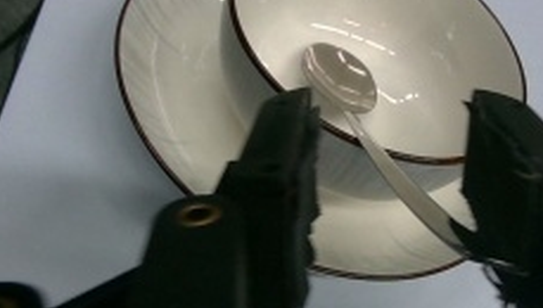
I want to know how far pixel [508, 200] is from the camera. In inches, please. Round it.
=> 3 in
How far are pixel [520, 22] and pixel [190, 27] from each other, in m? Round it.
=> 0.24 m
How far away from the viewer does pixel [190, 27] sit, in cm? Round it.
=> 23 cm
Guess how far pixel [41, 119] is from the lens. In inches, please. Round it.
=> 8 in
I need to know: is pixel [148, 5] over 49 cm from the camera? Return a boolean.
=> false
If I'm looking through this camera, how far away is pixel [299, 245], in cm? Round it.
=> 8 cm
